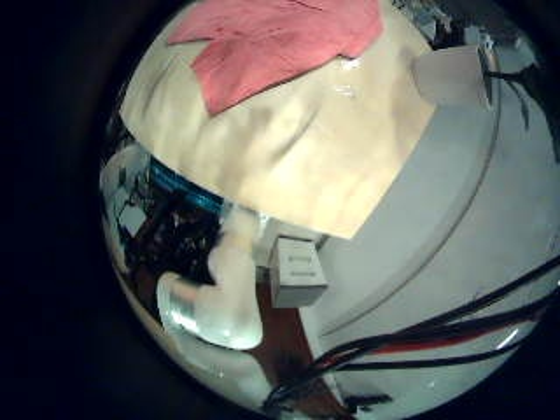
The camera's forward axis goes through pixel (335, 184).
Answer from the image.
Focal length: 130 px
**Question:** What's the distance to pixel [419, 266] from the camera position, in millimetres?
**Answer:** 562 mm.

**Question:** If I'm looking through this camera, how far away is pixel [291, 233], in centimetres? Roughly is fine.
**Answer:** 120 cm.

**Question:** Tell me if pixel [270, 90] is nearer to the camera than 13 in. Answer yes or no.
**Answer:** Yes.

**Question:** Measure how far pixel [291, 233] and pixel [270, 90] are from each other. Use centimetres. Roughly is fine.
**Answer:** 124 cm.

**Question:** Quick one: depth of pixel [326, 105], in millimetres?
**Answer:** 255 mm.

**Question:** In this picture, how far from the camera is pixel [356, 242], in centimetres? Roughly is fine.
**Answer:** 96 cm.

